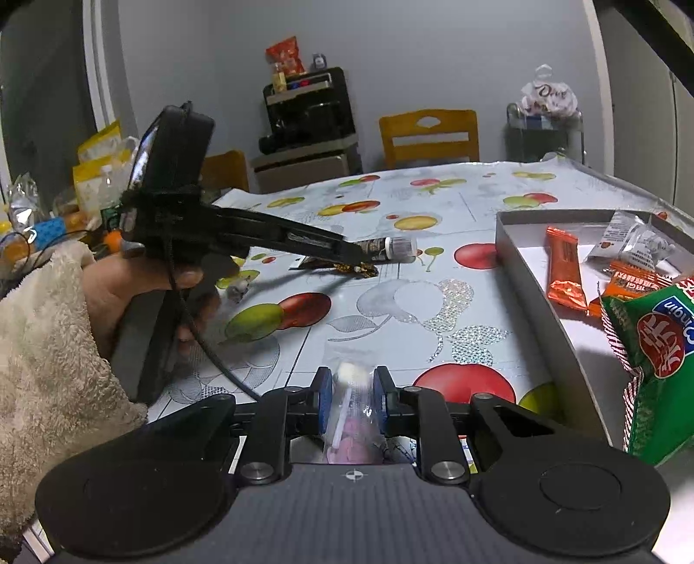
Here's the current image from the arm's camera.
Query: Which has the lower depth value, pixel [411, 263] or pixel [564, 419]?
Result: Pixel [564, 419]
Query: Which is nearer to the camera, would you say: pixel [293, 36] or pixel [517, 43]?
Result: Pixel [517, 43]
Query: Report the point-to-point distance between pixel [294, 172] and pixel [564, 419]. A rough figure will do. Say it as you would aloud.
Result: One hundred twenty-seven centimetres
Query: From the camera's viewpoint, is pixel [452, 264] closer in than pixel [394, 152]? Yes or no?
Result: Yes
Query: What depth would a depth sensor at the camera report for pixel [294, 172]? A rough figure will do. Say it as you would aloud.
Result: One hundred twenty-one centimetres
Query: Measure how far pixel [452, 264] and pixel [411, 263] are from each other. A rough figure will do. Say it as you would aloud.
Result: Four centimetres
